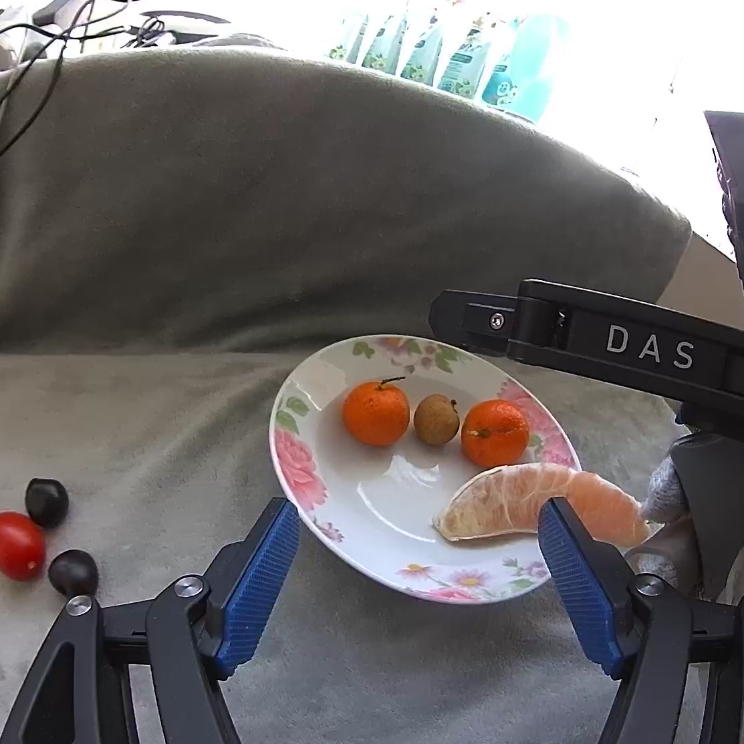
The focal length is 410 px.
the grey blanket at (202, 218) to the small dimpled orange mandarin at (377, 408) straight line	16.4 centimeters
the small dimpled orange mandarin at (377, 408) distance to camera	21.7 centimeters
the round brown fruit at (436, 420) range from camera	24.1 centimeters
